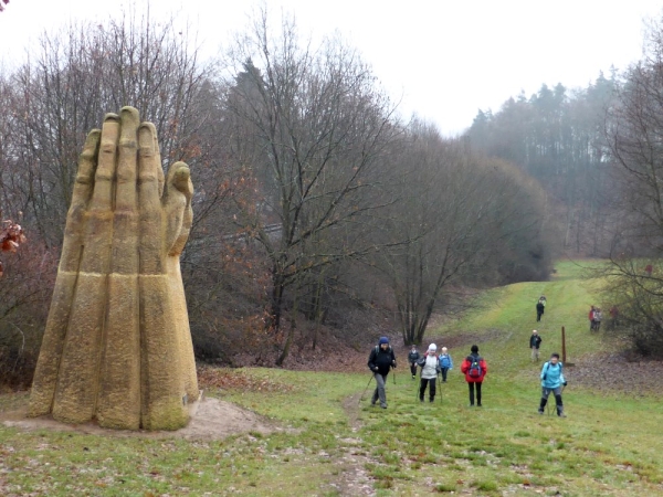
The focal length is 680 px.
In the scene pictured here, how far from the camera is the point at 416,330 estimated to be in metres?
41.9

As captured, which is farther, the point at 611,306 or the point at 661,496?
the point at 611,306

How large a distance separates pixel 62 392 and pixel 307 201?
23.5 m

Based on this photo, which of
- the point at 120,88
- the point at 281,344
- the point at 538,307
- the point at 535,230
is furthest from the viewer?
the point at 535,230

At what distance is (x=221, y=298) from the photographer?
28938mm

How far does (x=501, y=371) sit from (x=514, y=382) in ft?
12.8

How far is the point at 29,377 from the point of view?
19391 mm

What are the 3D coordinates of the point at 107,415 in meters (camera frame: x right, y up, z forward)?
(-4.03, -3.02, 12.19)

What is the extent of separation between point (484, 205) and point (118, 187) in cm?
3702

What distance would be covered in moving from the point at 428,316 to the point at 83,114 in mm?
23068

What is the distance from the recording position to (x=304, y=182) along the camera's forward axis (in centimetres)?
3481

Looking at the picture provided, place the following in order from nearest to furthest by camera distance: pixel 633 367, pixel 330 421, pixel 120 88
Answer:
pixel 330 421
pixel 120 88
pixel 633 367

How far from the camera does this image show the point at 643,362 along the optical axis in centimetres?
3055

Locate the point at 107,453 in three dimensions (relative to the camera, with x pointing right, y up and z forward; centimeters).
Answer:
(-352, -322, 1063)

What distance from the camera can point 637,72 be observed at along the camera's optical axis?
30516 mm

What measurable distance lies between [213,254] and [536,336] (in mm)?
16117

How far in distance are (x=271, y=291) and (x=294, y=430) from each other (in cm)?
2016

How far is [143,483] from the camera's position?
9414 mm

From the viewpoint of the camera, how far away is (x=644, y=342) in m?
31.4

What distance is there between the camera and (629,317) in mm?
31625

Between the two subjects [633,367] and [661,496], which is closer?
[661,496]

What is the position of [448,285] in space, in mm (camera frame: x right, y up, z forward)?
(7562, -2401, 43875)

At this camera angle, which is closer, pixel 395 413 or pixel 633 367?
pixel 395 413
